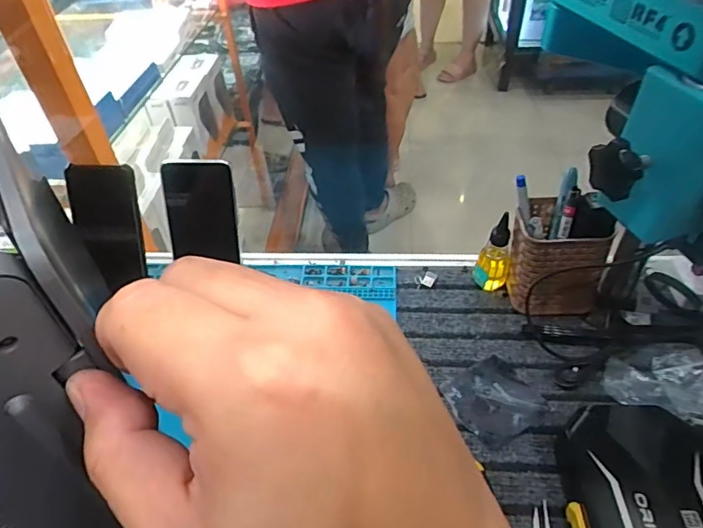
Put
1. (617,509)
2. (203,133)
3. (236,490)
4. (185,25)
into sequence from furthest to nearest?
(203,133), (185,25), (617,509), (236,490)

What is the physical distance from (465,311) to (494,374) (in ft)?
0.284

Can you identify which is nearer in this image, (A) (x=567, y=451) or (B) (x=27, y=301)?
(B) (x=27, y=301)

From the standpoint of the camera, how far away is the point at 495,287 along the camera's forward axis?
580 mm

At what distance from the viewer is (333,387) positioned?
117mm

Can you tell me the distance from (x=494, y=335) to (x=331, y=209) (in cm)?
92.6

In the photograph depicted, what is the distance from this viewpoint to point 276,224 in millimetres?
1853

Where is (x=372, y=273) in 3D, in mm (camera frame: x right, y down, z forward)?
(25, 11, 612)

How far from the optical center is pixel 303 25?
1.074m

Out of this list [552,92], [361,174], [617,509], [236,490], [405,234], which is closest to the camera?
[236,490]

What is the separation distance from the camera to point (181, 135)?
3.204 feet

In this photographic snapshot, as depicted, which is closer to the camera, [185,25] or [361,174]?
[185,25]

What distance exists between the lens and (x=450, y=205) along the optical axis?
77.56 inches

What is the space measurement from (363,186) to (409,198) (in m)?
0.604

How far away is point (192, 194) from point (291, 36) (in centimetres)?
72.9

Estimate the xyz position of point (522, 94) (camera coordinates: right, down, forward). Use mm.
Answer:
(880, -871, 2624)

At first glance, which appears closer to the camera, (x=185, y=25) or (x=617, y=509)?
(x=617, y=509)

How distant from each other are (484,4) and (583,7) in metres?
2.466

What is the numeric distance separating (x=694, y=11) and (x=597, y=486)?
32.3 cm

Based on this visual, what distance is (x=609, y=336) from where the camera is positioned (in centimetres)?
51.1

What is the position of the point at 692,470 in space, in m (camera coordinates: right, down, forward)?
(0.256, 0.155, 0.384)

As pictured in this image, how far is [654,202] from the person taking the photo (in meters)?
0.336

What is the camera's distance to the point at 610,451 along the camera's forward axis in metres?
0.401
